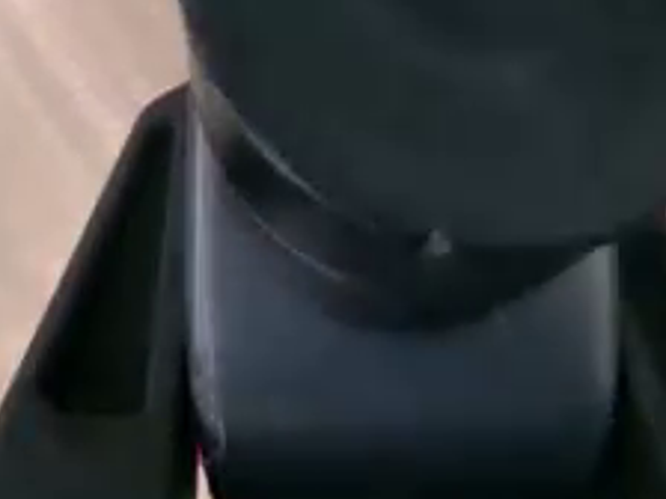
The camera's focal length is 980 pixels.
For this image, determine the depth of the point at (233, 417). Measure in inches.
3.2 inches
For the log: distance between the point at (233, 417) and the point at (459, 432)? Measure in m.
0.019 metres
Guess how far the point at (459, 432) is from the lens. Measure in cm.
8.3 centimetres
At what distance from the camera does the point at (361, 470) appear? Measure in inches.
3.3 inches
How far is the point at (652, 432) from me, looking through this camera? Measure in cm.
8.5 centimetres
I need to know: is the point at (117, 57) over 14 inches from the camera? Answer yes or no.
yes
